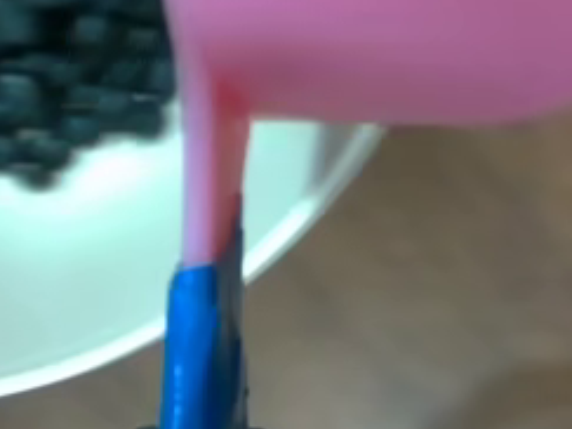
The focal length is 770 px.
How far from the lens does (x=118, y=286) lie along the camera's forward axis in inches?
5.21

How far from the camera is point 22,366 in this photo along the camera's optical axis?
114mm

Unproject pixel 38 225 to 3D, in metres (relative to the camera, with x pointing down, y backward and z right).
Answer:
(0.002, -0.160, -0.054)

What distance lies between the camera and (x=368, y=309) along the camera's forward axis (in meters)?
0.232

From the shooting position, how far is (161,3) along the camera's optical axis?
0.516 feet

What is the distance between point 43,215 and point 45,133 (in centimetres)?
1.8

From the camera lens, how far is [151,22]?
0.160 m

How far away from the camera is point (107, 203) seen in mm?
163

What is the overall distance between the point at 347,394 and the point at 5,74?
0.139 metres

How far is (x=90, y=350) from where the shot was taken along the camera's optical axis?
0.372 ft

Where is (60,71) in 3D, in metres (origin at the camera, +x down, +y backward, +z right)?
(-0.030, -0.157, -0.048)

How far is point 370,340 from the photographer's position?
0.233 m

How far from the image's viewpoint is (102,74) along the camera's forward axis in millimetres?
161

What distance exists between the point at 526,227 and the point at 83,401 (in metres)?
0.141

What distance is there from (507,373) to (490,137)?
7.3 cm

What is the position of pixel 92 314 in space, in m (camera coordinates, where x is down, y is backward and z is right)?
(0.017, -0.124, -0.032)

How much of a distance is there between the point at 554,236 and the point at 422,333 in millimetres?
49

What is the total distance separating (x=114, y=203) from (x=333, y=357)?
97mm
